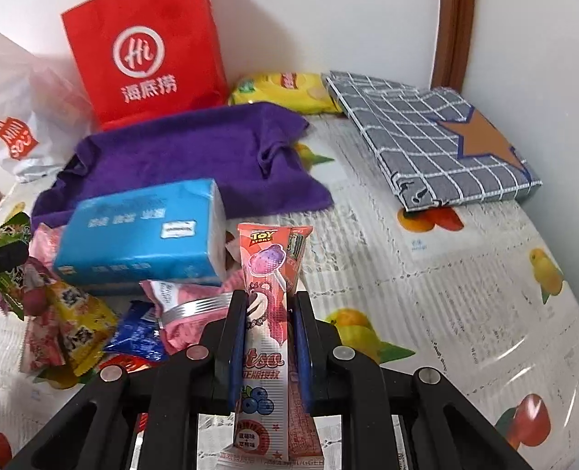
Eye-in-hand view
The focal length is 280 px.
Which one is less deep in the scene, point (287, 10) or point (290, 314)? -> point (290, 314)
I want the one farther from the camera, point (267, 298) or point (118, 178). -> point (118, 178)
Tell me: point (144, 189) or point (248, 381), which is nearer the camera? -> point (248, 381)
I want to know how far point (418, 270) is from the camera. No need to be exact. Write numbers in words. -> twenty-four centimetres
